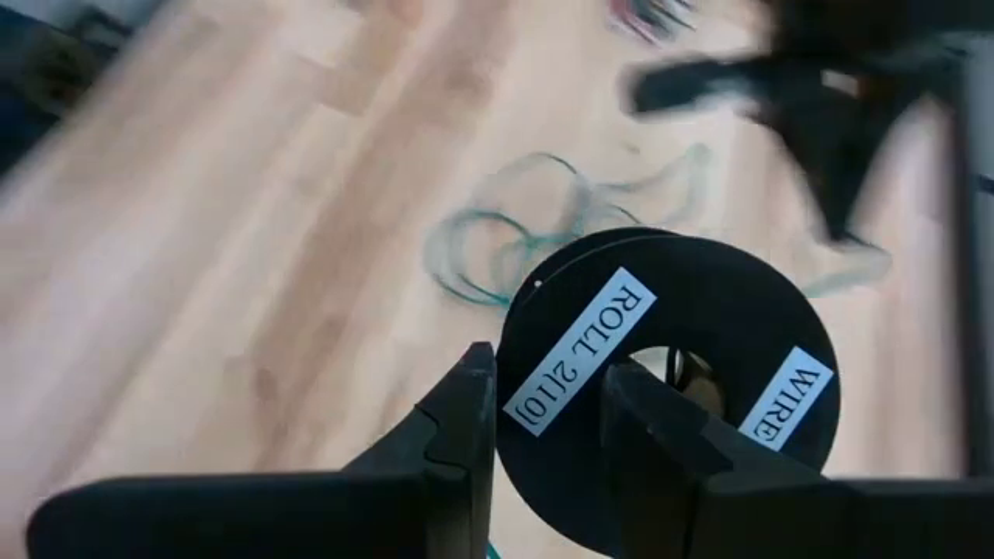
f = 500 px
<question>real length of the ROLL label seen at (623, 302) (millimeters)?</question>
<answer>about 37 millimeters</answer>
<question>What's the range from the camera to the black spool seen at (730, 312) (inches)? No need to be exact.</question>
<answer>about 4 inches</answer>
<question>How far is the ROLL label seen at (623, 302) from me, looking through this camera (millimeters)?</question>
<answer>about 101 millimeters</answer>
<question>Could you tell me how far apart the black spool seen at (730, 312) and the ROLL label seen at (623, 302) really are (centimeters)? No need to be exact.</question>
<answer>about 2 centimeters</answer>
